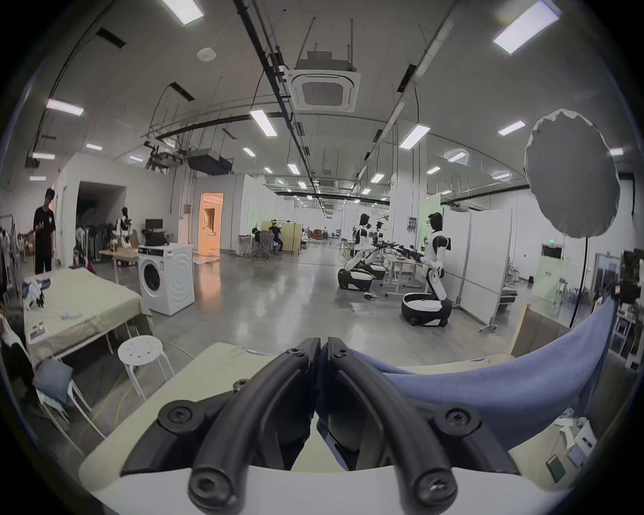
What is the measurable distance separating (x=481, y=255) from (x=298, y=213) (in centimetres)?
686.5

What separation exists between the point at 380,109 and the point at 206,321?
6.813m

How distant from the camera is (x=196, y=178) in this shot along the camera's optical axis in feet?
20.915

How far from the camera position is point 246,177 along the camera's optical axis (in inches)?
254.01

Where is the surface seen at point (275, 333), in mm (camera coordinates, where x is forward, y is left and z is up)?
(2022, 528, -859)

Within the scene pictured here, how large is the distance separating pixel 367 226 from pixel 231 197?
5.334 meters

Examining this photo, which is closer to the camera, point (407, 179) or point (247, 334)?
point (247, 334)

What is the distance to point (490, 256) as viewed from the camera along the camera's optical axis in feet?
7.256

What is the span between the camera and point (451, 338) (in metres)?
1.938

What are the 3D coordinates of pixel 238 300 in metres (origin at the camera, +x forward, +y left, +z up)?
(2.813, 1.329, -0.675)

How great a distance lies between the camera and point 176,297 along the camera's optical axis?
193.6cm

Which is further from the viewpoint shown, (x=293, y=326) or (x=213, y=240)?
(x=213, y=240)

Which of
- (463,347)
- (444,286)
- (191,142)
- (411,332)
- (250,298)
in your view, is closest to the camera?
(463,347)

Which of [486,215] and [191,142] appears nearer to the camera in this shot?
[486,215]

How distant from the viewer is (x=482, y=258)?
2422 millimetres

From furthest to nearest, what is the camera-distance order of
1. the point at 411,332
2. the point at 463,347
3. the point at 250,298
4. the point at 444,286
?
the point at 444,286 > the point at 250,298 > the point at 411,332 > the point at 463,347

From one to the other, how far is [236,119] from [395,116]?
3880mm

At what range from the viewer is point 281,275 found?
4698 mm

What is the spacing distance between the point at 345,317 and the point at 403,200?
4708 mm

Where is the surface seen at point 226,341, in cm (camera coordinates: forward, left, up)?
(169.7, 99.1, -85.9)

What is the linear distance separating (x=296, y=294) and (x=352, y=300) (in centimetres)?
102.5

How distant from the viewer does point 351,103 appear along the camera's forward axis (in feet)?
7.919

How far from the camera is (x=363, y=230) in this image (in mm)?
3726
